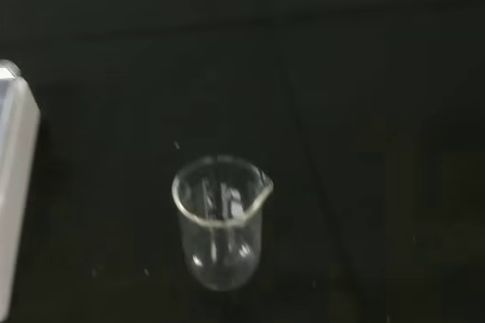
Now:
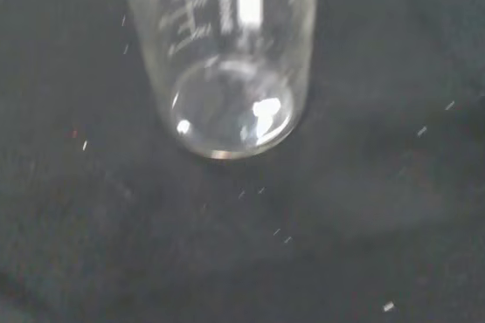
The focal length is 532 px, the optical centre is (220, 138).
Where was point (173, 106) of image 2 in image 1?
[190, 261]
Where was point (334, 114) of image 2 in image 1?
[270, 270]
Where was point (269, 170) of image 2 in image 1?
[233, 297]
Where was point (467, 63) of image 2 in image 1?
[343, 250]
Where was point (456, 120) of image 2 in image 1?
[330, 281]
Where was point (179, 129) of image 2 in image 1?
[192, 271]
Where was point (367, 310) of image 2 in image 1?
out of view
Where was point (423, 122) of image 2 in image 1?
[313, 280]
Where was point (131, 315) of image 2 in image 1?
out of view
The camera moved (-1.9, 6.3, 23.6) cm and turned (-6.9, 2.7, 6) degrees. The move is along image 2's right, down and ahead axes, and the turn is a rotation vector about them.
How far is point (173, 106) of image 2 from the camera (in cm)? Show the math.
Match in image 1: (190, 261)
Lens distortion: small
With the camera's turn undone = (190, 261) rotated by (6.9, -2.7, -6) degrees = (175, 199)
Parallax in y = 199 - 106 = 93 px
Pixels from centre = 199 - 138 = 61 px
Depth = (focal length · move down - pixels from centre · move ahead) / parallax = (532 · 6.3 - 61 · 23.6) / 93 = (3351.6 - 1439.6) / 93 = 1912 / 93 = 20.6 cm
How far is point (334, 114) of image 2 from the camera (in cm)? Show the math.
Match in image 1: (270, 270)
Lens distortion: small
With the camera's turn undone = (270, 270) rotated by (6.9, -2.7, -6) degrees = (254, 199)
Parallax in y = 199 - 114 = 85 px
Pixels from centre = 199 - 138 = 61 px
Depth = (focal length · move down - pixels from centre · move ahead) / parallax = (532 · 6.3 - 61 · 23.6) / 85 = (3351.6 - 1439.6) / 85 = 1912 / 85 = 22.5 cm
